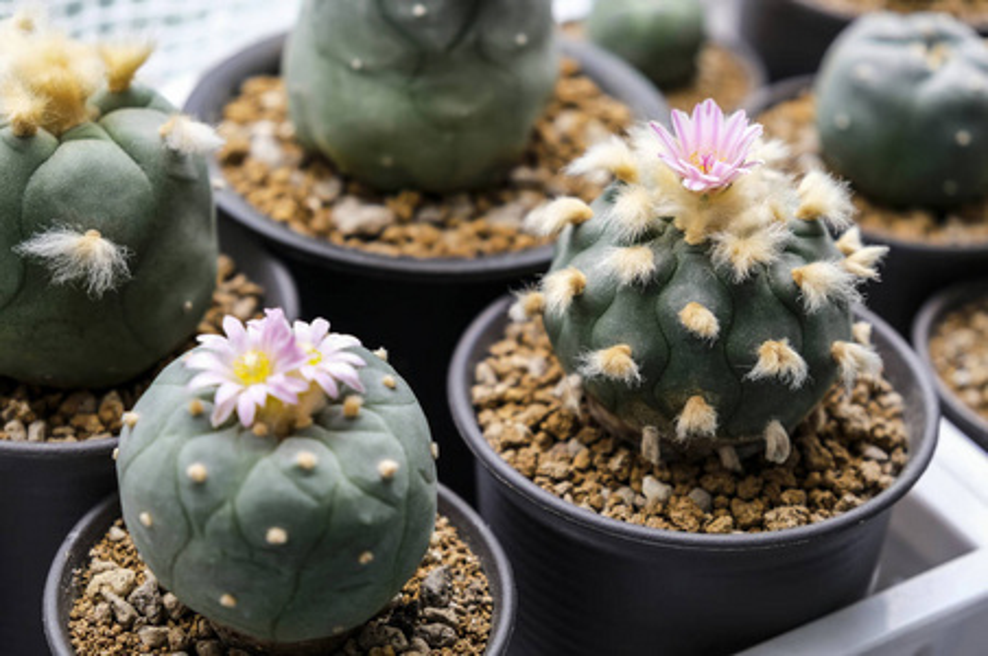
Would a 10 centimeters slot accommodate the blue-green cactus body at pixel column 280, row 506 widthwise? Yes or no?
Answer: yes
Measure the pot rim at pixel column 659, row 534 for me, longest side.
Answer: I make the pot rim at pixel column 659, row 534 about 8.6 centimeters.
